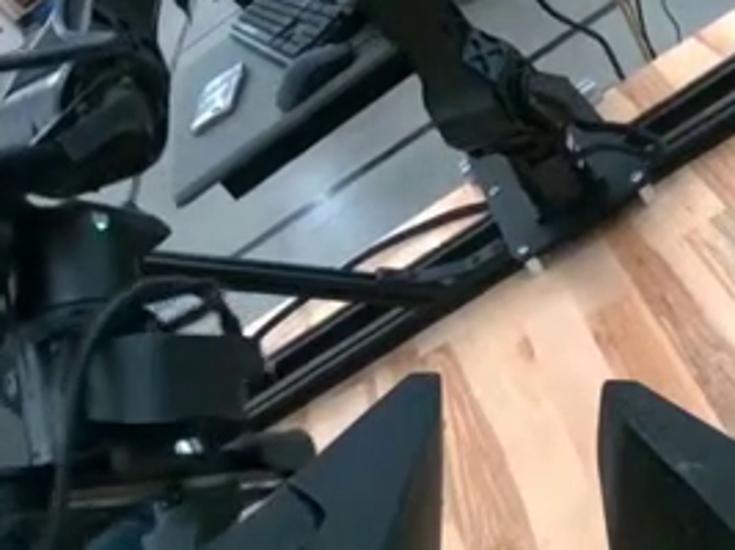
When the point at <317, 50> and the point at <573, 378> are compared by distance to the camera, the closer is the point at <573, 378>.
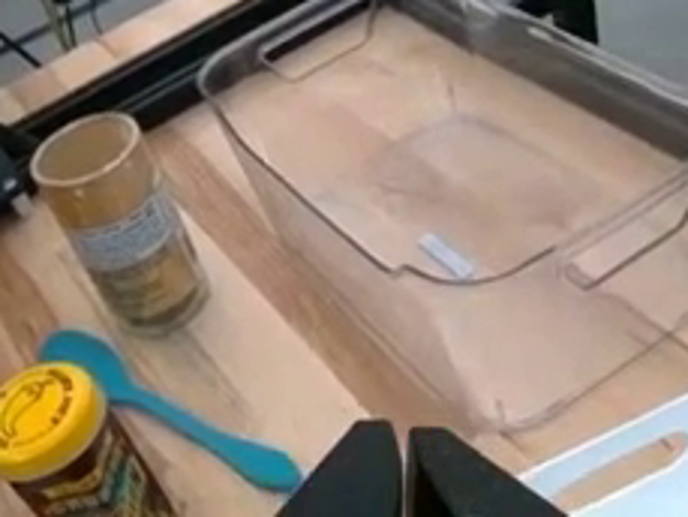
When the point at <662, 97> and the point at <611, 338> are compared by distance to the camera, the closer is the point at <611, 338>.
